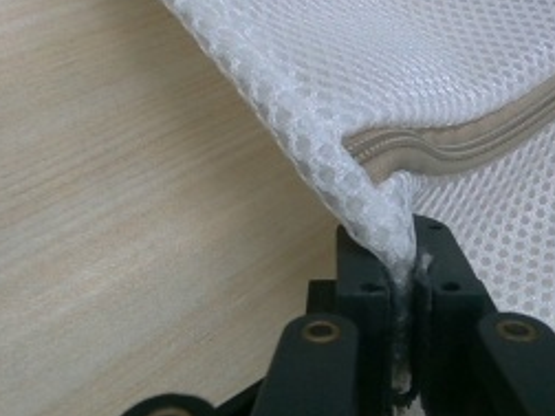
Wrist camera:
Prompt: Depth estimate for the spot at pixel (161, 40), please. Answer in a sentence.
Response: That's 14.8 centimeters.

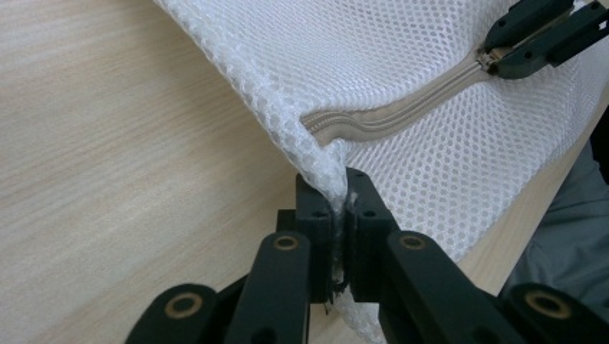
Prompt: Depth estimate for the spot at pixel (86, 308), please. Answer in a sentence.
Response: That's 9.4 centimeters.

